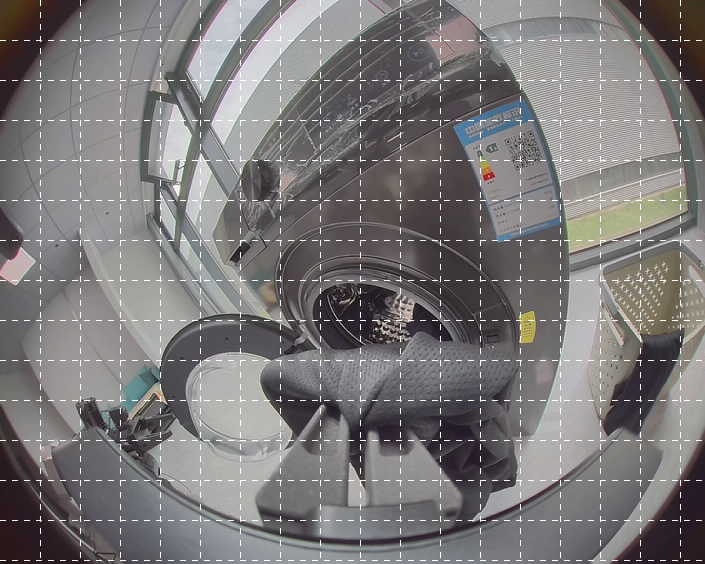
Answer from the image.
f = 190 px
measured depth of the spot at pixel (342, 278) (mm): 274
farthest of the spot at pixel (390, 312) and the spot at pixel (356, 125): spot at pixel (390, 312)
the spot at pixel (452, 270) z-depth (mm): 193
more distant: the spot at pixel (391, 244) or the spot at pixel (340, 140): spot at pixel (391, 244)
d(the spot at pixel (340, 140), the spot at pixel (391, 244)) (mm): 120
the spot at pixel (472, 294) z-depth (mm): 198
